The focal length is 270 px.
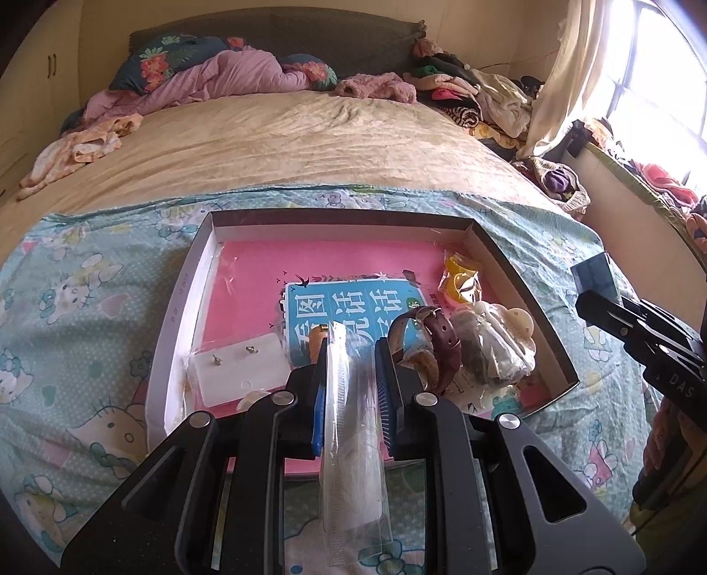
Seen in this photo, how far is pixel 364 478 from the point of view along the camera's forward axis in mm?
78

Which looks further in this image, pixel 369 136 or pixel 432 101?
pixel 432 101

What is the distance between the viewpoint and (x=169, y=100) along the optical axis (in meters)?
0.839

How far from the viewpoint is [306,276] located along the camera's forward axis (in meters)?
0.246

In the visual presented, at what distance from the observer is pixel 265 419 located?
0.068 metres

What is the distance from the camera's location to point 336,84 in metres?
1.157

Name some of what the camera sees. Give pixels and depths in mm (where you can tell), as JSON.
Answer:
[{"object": "earring card", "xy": [241, 367], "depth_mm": 162}, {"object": "shallow box", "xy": [177, 309], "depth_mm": 165}, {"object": "clear plastic sleeve", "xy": [354, 423]}, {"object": "maroon watch", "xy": [444, 349], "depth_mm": 134}]

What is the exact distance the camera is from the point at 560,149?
1278 millimetres

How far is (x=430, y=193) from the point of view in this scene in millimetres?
408

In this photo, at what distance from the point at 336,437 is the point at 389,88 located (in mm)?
1457

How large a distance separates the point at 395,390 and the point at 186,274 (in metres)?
0.182

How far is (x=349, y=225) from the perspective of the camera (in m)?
0.281

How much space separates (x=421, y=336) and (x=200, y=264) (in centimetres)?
19.4

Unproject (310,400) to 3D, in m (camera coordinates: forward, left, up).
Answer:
(0.081, 0.013, -0.038)

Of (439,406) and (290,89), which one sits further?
(290,89)

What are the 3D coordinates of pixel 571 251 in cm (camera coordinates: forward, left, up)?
(38.4, -40.6, 5.8)

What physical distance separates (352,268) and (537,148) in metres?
1.698

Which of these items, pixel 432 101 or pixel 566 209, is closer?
pixel 566 209
